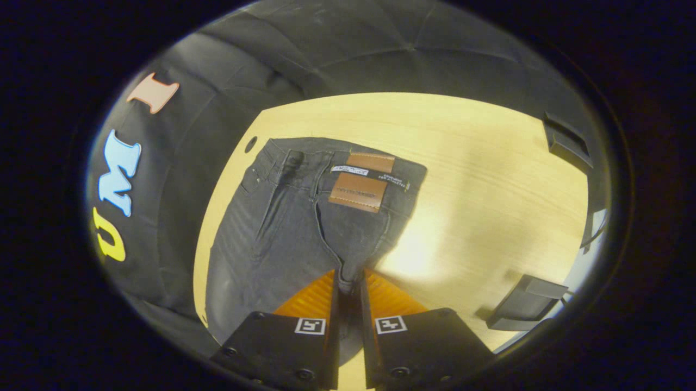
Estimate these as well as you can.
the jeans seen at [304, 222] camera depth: 181 mm.
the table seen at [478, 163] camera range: 125 mm.
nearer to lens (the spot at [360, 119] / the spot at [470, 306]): The spot at [470, 306].
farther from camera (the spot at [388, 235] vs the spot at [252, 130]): The spot at [252, 130].
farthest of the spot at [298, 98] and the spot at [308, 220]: The spot at [298, 98].
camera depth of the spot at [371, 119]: 203 mm.
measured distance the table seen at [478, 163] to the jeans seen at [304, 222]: 189 mm.
